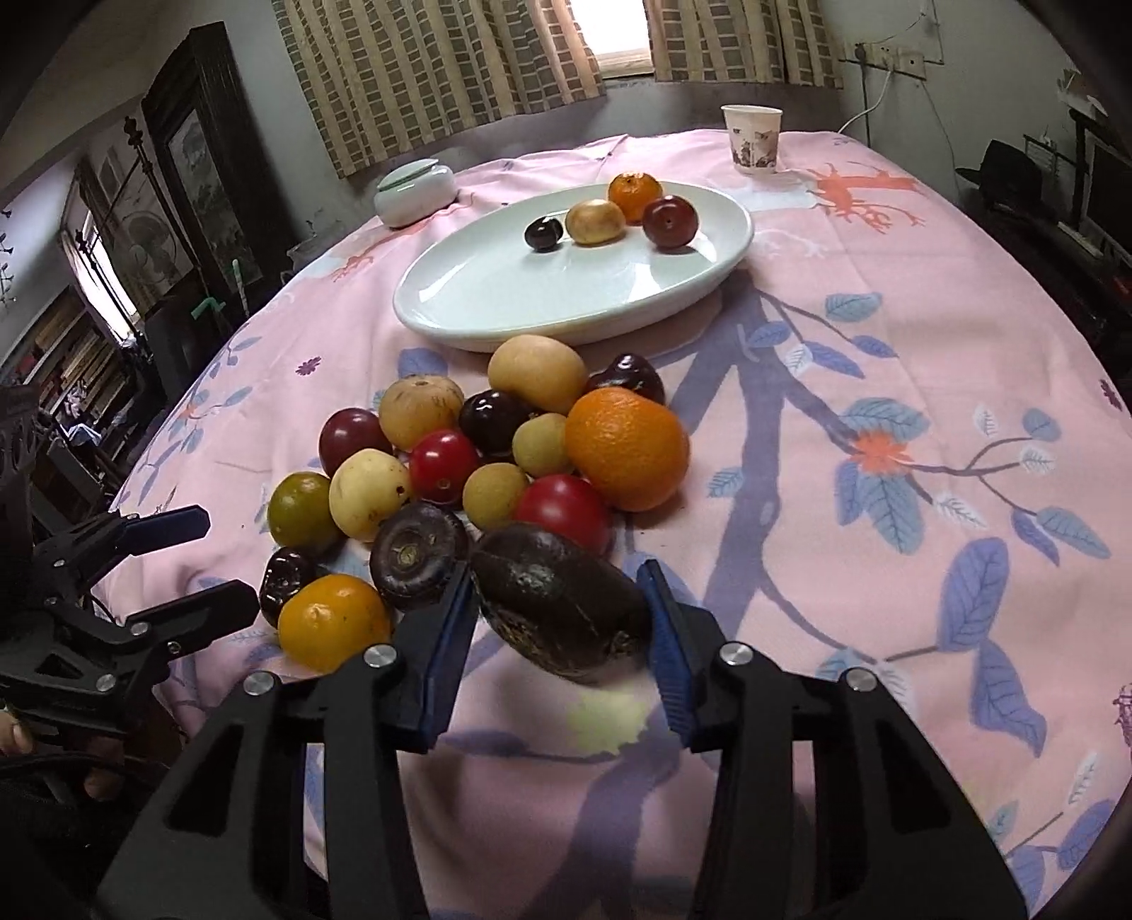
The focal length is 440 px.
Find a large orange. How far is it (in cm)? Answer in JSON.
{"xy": [627, 442], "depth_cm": 13.4}
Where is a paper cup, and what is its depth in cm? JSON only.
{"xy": [752, 126], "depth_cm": 34.1}
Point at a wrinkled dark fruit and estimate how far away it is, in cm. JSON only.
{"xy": [556, 601], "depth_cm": 9.4}
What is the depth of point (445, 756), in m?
0.096
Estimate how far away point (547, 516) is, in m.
0.137
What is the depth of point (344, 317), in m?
0.375
